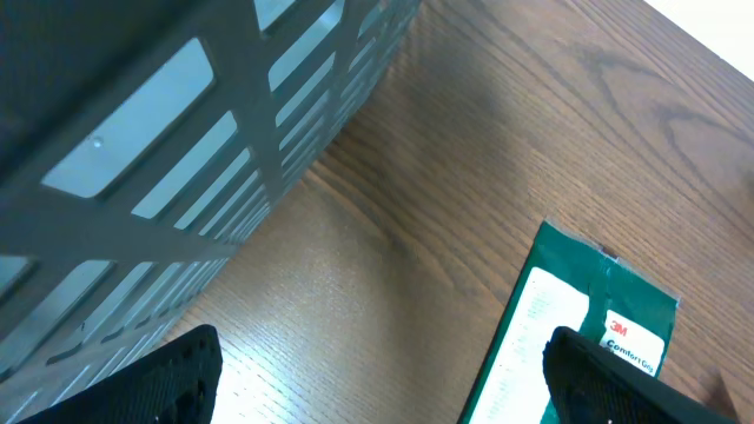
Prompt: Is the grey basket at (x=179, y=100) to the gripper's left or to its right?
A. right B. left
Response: B.

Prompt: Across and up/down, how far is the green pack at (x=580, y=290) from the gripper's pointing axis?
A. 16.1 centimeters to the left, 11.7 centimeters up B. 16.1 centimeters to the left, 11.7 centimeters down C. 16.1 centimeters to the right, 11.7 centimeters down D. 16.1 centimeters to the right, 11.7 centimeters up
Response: C.

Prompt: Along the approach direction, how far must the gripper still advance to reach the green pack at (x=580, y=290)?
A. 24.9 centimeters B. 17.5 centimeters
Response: B.

